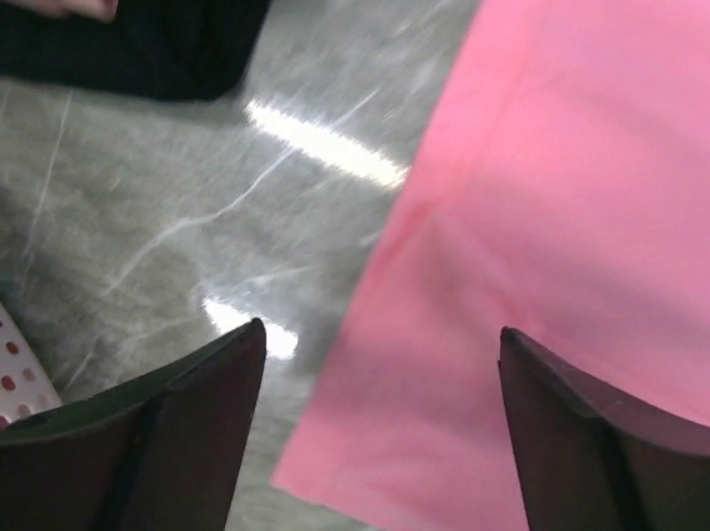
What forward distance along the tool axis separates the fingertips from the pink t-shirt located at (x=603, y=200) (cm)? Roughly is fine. About 6 centimetres.
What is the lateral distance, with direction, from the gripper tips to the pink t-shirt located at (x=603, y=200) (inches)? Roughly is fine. 3 inches to the right.
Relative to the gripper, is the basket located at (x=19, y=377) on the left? Yep.
